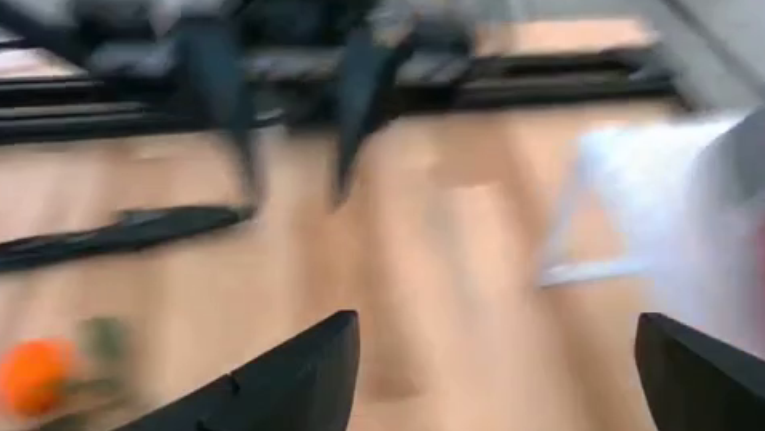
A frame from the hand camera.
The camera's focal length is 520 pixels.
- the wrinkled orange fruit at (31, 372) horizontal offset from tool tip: 0.247 meters left
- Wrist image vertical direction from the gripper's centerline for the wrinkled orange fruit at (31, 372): down
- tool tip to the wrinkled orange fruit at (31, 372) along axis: 0.150 meters
